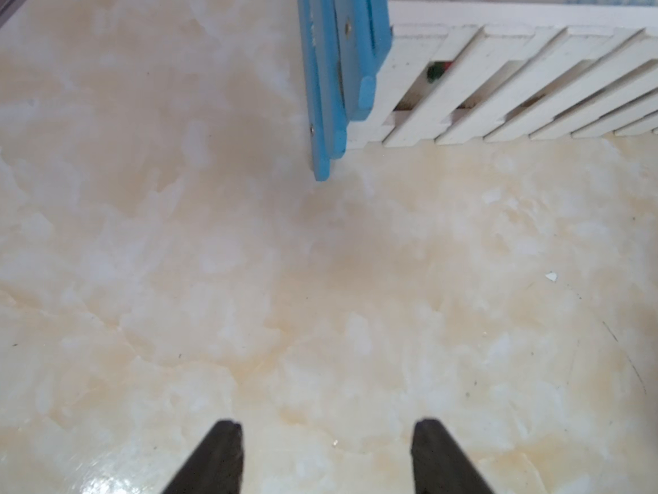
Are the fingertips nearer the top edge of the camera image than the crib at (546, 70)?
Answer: No.
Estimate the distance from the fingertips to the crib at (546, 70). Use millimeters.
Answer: The gap is 153 millimeters.
